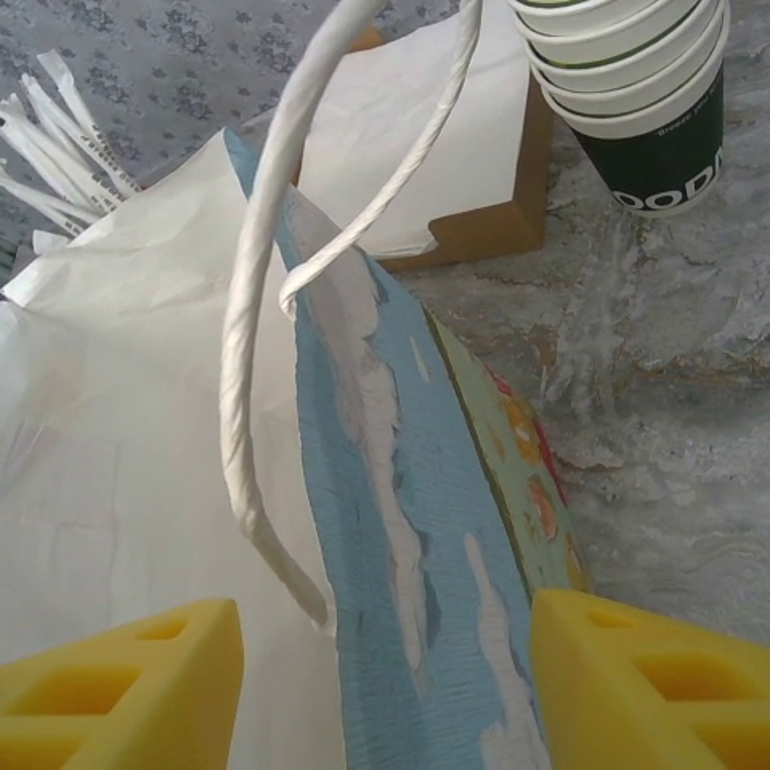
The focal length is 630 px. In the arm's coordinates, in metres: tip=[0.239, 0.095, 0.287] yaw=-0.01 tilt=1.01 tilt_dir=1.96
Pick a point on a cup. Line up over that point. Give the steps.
Cup: pixel (655, 153)
Spot straight below the gripper: (682, 663)
Offset right in the image: about 0.050 m, after correcting for the viewing angle (in raw pixels, the point is left of the landing spot)
Offset up in the image: about 0.240 m
Image right, in the arm's axes = (cos(yaw), sin(yaw)) = (cos(-0.01), sin(-0.01)) = (1.000, -0.010)
Image up, in the arm's axes = (-sin(yaw), cos(yaw)) = (0.010, 1.000)
Move = offset right * image right + offset up * image up = 0.050 * (1.000, -0.010) + 0.240 * (0.010, 1.000) = (0.052, 0.239) m
Target = tip + move = (0.239, 0.095) + (0.052, 0.239) = (0.291, 0.334) m
Distance to move = sqrt(0.052^2 + 0.239^2) = 0.245 m
Lined up before moving (within 0.02 m)? 0.245 >= 0.02, so no
